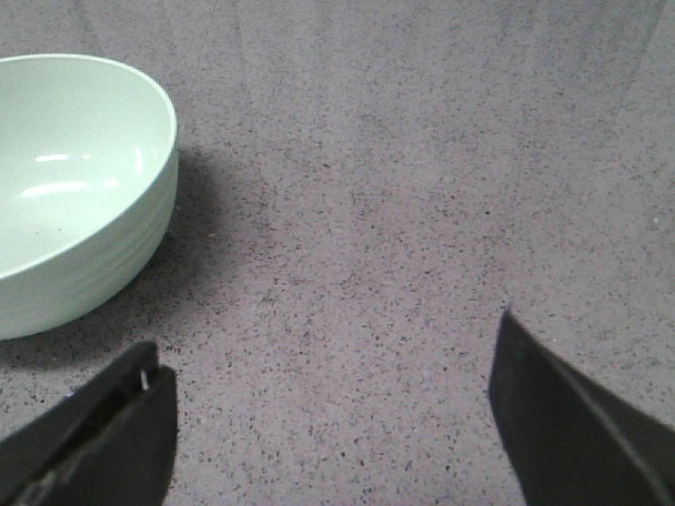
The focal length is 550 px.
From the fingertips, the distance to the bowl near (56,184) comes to 0.34 m.
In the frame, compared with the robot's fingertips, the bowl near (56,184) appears higher.
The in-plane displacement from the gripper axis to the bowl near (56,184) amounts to 0.19 m left and 0.04 m down.
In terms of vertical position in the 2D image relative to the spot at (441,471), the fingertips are further up.
